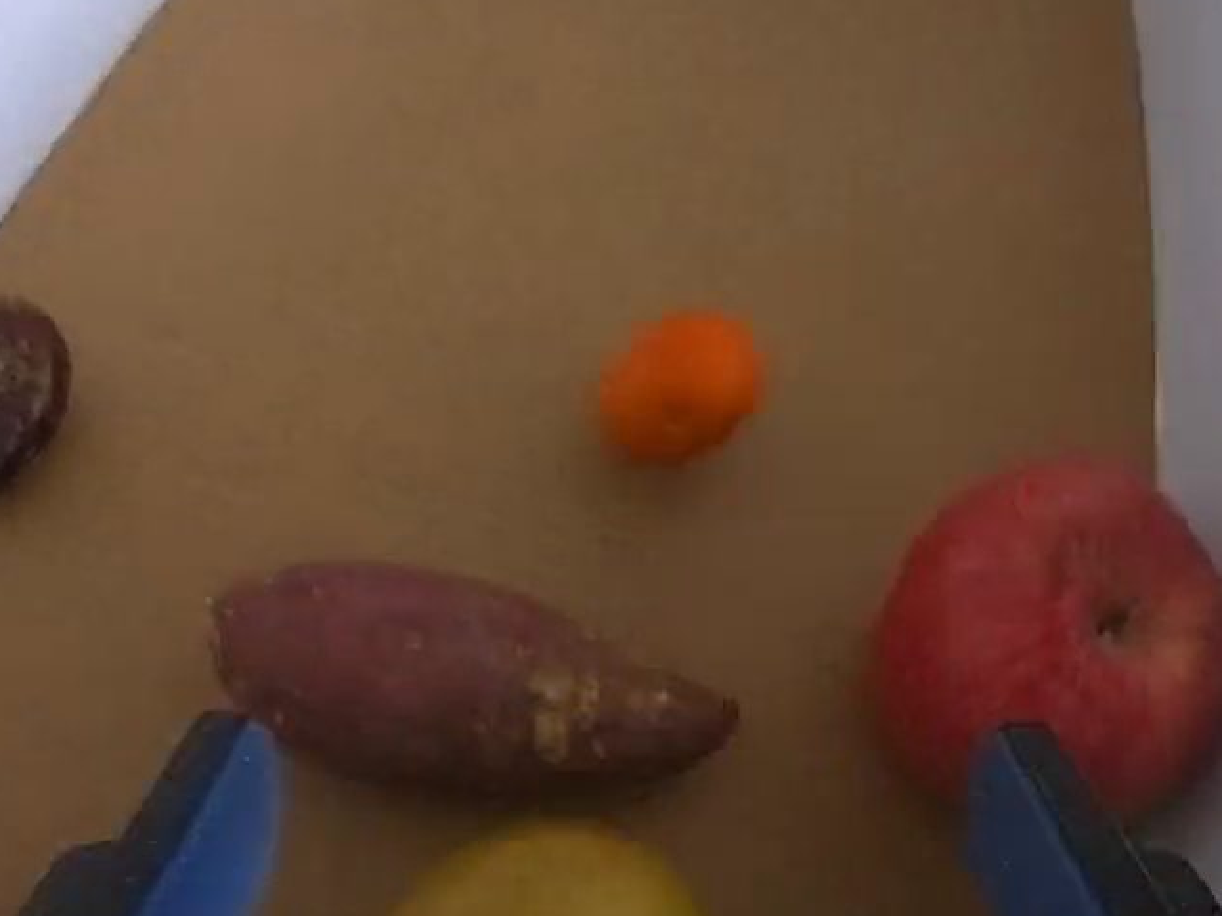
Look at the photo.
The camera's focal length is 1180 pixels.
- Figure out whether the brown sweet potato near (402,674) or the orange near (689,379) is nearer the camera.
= brown sweet potato
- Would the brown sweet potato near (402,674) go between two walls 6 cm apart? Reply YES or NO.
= YES
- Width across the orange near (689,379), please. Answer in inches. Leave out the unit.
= 1.4
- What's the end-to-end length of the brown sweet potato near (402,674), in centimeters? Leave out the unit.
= 9.4
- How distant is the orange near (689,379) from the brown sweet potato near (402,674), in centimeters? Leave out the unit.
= 8.3
